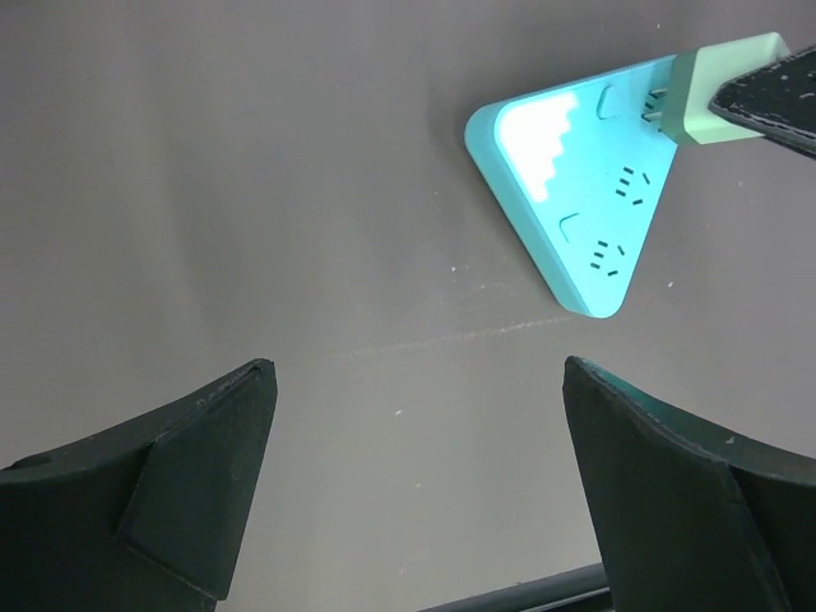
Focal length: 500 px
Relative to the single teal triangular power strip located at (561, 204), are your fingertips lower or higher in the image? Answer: Lower
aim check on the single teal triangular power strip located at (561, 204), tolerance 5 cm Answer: No
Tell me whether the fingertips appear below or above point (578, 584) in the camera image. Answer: Above
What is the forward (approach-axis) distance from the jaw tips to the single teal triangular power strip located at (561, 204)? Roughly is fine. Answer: 13 cm
